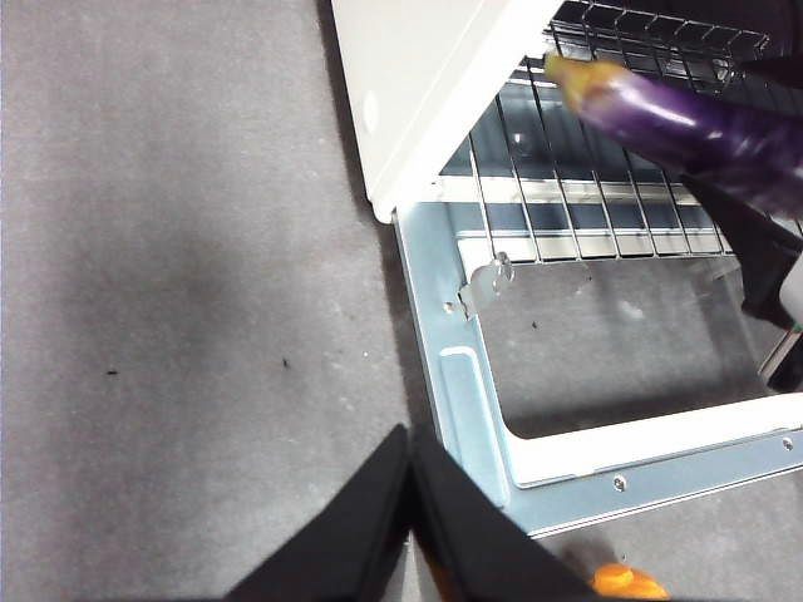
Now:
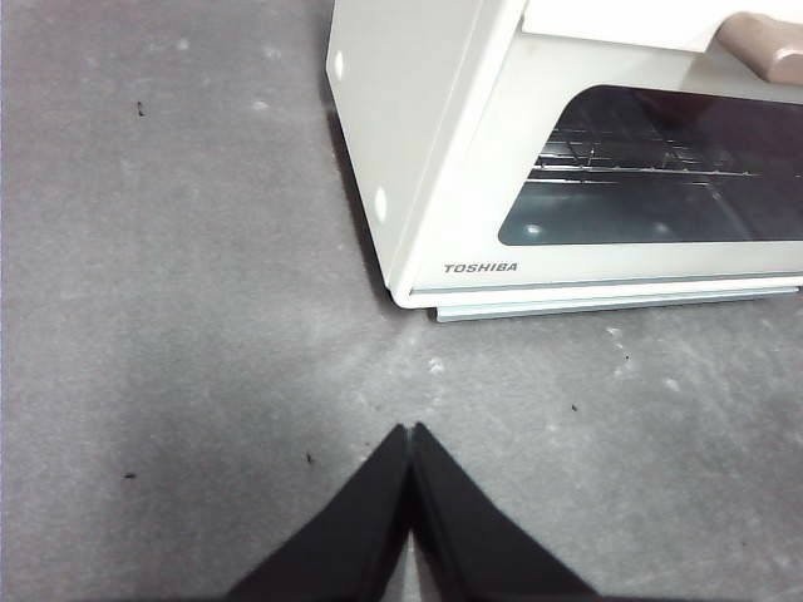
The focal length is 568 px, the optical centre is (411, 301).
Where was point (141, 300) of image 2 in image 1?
[111, 188]
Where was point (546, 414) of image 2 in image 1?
[508, 330]
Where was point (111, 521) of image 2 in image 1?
[96, 415]
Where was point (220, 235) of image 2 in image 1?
[193, 117]
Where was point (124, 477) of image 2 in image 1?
[107, 374]
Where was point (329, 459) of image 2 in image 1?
[304, 365]
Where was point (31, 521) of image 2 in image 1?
[18, 413]
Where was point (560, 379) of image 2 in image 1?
[525, 297]
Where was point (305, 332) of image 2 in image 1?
[283, 235]
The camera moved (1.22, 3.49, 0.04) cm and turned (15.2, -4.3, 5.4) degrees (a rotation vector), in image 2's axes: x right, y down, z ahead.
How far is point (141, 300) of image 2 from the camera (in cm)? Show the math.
Match in image 1: (111, 188)
Lens distortion: small
Corrected for the turn = (111, 188) rotated by (-15.2, 4.3, -5.4) degrees = (165, 367)
Shift in y = 367 - 300 = 67 px
Pixels from centre = 367 - 301 = 66 px
Depth = (focal length · move down - pixels from centre · move ahead) / shift = (568 · 3.49 - 66 · 0.04) / 67 = (1982.32 - 2.64) / 67 = 1979.68 / 67 = 29.5 cm
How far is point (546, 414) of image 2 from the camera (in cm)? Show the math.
Match in image 1: (508, 330)
Lens distortion: small
Corrected for the turn = (508, 330) rotated by (-15.2, 4.3, -5.4) degrees = (569, 476)
Shift in y = 476 - 414 = 62 px
Pixels from centre = 476 - 301 = 175 px
Depth = (focal length · move down - pixels from centre · move ahead) / shift = (568 · 3.49 - 175 · 0.04) / 62 = (1982.32 - 7) / 62 = 1975.32 / 62 = 31.9 cm
